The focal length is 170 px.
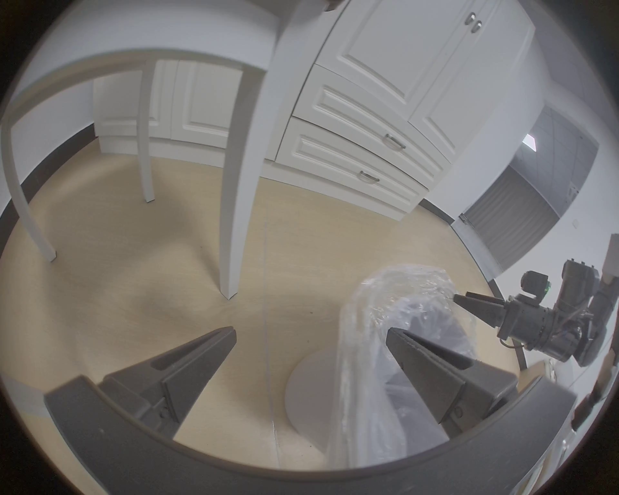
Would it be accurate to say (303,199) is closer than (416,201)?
Yes

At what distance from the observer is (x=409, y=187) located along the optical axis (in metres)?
0.736

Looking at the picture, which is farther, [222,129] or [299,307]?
[222,129]

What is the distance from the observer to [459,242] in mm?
1565

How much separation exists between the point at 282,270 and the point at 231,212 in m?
0.266

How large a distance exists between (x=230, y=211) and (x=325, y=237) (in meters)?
0.422

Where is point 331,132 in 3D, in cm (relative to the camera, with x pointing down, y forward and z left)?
(-40.9, 51.5, -8.0)

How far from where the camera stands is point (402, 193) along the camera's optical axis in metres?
0.766

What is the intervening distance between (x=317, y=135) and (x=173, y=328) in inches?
26.33

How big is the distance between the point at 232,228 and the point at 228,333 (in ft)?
0.386

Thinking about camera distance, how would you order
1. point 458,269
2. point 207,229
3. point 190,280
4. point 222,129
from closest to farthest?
point 190,280
point 207,229
point 222,129
point 458,269

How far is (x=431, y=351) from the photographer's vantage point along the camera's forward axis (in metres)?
0.059

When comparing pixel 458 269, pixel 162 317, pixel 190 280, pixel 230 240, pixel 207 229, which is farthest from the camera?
pixel 458 269

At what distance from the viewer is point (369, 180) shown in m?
0.691

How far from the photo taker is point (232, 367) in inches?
9.21

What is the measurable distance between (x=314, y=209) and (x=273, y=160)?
248mm

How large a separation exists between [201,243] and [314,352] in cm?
35.2

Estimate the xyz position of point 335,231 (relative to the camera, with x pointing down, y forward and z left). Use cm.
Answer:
(-6.2, 60.0, -9.5)

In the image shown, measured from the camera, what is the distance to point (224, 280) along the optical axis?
0.861ft

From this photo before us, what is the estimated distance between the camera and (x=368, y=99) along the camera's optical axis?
1.375 feet

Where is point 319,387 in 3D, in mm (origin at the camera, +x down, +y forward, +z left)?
(256, 253, -18)

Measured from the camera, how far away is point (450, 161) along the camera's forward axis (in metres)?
0.616

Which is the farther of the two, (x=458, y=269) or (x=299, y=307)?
(x=458, y=269)
